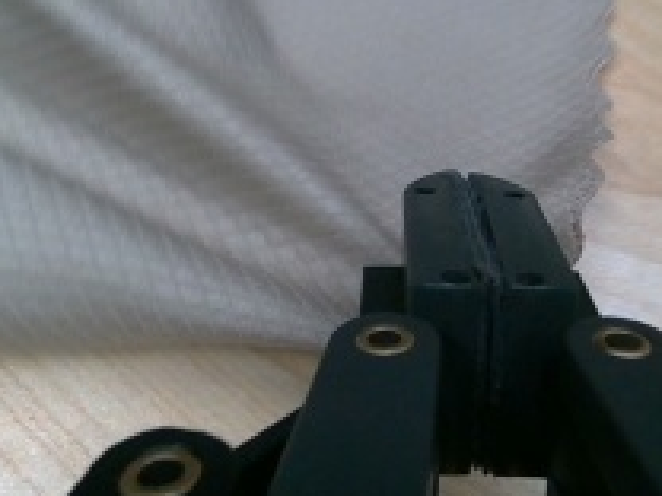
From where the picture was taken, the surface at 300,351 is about 98 millimetres away.
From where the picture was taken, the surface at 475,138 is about 110 millimetres away.
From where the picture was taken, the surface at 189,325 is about 100 millimetres away.
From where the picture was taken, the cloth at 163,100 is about 109 millimetres away.
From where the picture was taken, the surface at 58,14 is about 120 millimetres away.
